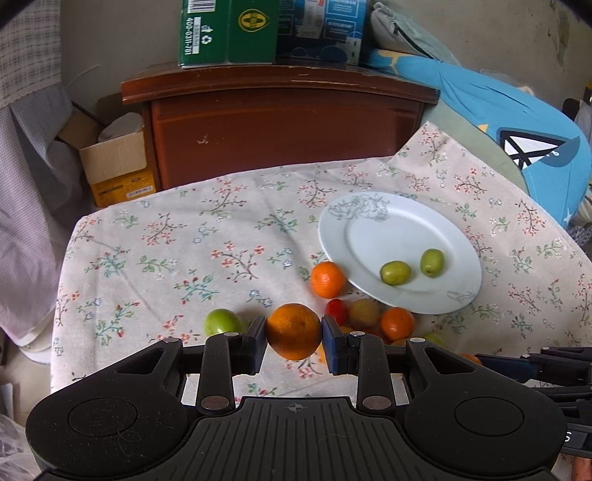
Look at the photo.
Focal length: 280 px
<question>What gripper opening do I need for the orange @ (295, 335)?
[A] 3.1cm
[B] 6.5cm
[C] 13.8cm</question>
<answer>A</answer>
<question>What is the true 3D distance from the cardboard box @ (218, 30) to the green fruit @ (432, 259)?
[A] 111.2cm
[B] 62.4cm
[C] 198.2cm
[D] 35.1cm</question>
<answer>D</answer>
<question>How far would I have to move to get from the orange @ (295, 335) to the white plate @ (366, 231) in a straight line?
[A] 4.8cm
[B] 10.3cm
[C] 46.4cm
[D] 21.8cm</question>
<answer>D</answer>
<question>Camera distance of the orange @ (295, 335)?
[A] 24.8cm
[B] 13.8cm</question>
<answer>B</answer>
